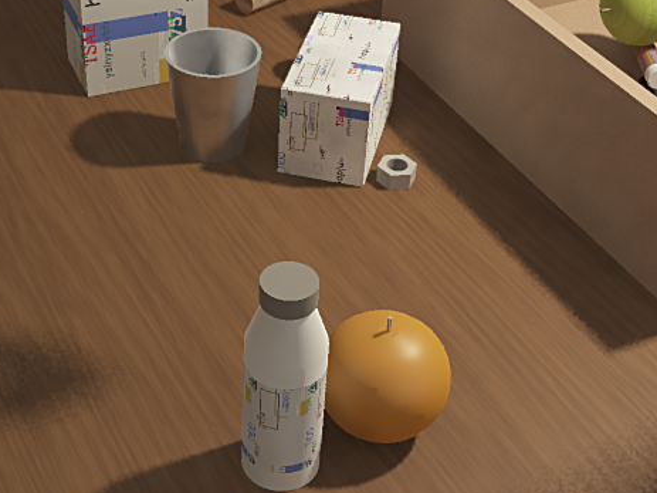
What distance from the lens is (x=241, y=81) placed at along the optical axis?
2.832 ft

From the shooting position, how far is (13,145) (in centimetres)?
91.2

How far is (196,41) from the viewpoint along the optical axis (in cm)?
90.3

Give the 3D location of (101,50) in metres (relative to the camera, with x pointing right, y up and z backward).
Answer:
(-0.180, 0.156, -0.948)

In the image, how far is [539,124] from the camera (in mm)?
884

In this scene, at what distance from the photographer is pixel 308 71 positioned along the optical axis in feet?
2.872

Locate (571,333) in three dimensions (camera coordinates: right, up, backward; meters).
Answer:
(0.155, -0.055, -0.786)

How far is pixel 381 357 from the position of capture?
66.2cm

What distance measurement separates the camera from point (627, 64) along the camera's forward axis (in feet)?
3.439

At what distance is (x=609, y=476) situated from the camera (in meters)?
0.696
